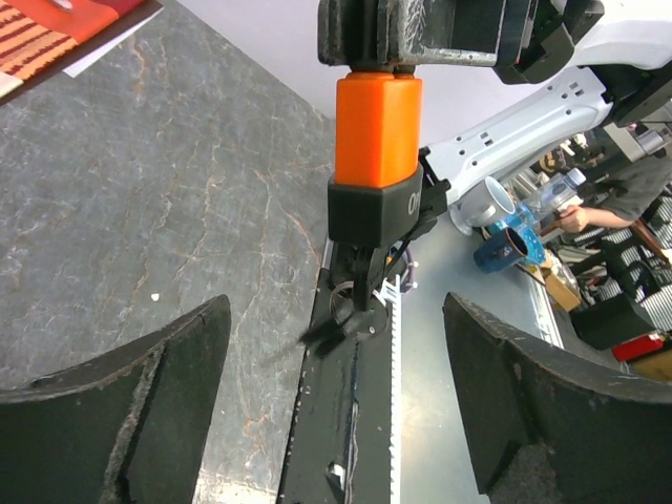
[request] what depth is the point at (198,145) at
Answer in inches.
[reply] The point at (198,145) sits about 18.5 in away.
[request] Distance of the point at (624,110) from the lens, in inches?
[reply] Estimated at 16.6 in.
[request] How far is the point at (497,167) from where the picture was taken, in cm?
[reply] Roughly 46.0 cm from the viewpoint.
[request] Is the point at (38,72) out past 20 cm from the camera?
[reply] yep
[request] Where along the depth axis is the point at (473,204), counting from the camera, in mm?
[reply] I'd say 761 mm.
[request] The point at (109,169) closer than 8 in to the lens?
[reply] nope
